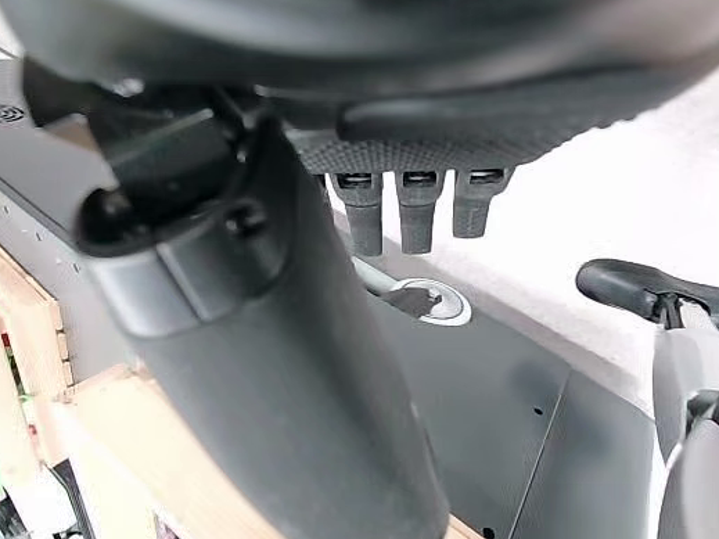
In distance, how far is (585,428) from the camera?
20.10 inches

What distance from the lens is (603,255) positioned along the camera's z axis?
563 mm

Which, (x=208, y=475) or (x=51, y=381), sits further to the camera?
(x=51, y=381)

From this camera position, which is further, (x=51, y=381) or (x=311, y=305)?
(x=51, y=381)

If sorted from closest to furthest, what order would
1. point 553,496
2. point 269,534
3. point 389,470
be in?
point 389,470
point 269,534
point 553,496

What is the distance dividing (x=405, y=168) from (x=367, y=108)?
0.032 m

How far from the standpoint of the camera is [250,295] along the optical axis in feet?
0.184

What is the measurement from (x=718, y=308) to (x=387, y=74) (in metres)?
0.628

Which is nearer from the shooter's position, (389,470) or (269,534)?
(389,470)

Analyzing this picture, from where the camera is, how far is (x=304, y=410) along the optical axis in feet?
0.208

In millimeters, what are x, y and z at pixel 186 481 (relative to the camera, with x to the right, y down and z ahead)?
(-143, 175, 335)

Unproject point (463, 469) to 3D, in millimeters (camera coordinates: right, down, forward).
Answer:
(103, 198, 402)

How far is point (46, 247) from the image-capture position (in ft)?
2.077

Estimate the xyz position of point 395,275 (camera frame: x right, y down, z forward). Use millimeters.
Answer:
(63, 10, 742)

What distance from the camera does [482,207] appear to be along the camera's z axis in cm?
19.2

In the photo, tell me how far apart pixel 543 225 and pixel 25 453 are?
0.896 meters

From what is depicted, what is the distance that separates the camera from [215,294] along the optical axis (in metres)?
0.055

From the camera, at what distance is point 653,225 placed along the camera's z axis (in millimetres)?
525

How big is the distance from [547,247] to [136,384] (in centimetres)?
54.5

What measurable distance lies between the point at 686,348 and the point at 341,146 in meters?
0.463

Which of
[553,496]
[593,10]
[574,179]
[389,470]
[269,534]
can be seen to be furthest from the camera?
[574,179]

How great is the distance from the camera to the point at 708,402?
1.035ft

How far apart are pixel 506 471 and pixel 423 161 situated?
1.380ft
